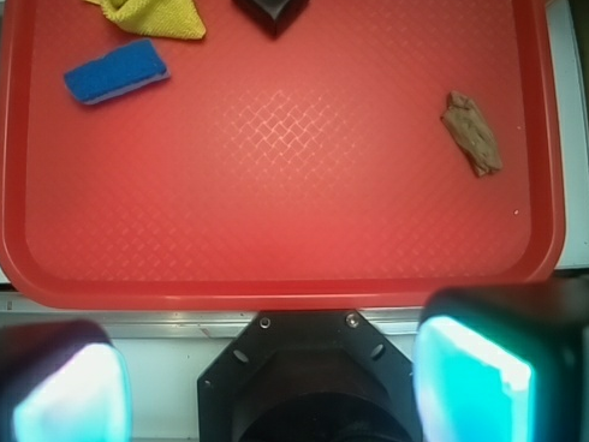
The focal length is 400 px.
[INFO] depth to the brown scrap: 0.281m
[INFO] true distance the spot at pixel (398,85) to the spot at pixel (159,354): 0.260m
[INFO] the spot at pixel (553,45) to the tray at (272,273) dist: 0.279m
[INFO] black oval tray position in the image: no black oval tray in this image
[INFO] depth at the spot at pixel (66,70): 0.272m
